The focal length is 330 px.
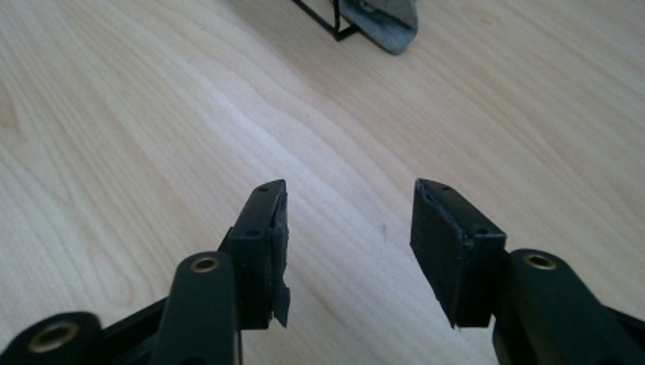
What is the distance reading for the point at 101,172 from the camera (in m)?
0.156

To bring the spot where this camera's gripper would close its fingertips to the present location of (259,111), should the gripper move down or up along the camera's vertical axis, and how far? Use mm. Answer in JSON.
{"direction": "up", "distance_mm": 46}

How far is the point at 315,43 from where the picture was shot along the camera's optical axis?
218 mm

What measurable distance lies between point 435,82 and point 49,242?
0.227m

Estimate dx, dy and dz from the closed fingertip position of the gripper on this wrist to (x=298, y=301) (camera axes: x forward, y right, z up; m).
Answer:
(0.031, -0.019, -0.045)

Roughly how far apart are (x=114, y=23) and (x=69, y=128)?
0.078 m

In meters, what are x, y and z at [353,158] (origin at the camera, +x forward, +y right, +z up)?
(0.181, 0.017, 0.013)

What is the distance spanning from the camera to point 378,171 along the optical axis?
0.590ft

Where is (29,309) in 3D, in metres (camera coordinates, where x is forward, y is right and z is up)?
(0.128, -0.113, -0.049)

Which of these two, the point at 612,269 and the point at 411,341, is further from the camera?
the point at 612,269

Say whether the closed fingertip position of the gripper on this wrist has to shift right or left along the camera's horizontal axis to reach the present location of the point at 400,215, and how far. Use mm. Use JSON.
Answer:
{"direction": "right", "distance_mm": 32}

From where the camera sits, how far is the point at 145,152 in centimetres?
16.4

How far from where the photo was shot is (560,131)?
0.218 meters

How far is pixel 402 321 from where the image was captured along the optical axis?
0.146 metres

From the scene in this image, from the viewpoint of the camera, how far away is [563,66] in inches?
9.93

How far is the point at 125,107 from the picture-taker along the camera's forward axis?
17.4 cm

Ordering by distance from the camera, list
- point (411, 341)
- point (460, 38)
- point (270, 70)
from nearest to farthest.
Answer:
point (411, 341), point (270, 70), point (460, 38)

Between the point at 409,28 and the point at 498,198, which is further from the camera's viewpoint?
the point at 409,28

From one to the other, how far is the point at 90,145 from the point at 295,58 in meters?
0.124

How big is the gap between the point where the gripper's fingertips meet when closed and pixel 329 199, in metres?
0.055

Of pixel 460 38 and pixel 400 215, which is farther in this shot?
pixel 460 38

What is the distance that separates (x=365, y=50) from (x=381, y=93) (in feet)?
0.122

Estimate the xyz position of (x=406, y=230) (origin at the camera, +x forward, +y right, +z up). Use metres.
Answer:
(0.167, 0.043, -0.024)

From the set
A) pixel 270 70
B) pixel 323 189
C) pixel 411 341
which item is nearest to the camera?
pixel 411 341

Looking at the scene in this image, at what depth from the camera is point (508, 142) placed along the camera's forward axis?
0.205 m

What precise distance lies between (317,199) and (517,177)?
12.2 centimetres

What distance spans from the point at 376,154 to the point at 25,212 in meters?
0.168
